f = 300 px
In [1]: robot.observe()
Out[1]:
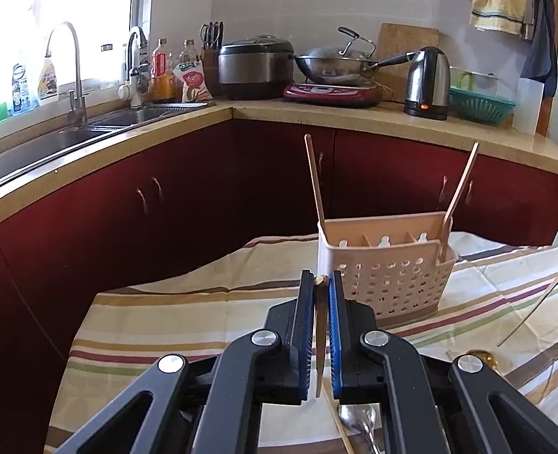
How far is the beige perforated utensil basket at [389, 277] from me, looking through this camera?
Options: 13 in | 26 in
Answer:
13 in
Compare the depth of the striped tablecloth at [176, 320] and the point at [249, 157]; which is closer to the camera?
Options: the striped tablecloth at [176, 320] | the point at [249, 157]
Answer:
the striped tablecloth at [176, 320]
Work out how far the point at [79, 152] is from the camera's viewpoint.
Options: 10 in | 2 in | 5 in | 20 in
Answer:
20 in
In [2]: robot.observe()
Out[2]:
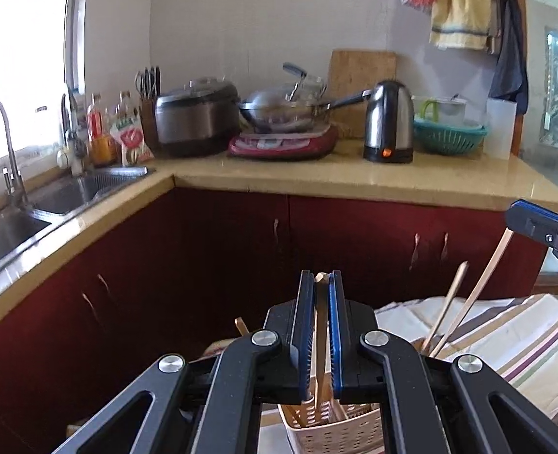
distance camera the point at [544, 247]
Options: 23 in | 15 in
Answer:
23 in
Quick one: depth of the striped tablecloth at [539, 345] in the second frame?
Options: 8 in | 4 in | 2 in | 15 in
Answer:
15 in
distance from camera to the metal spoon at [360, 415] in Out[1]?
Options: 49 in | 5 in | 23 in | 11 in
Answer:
11 in
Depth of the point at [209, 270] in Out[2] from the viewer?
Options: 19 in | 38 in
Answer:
38 in
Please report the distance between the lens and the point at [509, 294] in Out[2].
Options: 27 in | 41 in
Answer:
27 in
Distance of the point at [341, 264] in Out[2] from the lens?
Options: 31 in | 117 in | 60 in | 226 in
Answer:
31 in
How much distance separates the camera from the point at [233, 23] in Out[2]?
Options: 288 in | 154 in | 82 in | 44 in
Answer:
44 in
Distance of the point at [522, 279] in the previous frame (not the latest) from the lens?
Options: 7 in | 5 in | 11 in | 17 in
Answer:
17 in
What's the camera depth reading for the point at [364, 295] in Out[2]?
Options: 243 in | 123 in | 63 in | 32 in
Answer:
32 in
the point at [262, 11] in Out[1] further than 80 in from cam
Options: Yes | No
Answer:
No
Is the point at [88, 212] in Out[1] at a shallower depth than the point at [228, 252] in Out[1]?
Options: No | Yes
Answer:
Yes
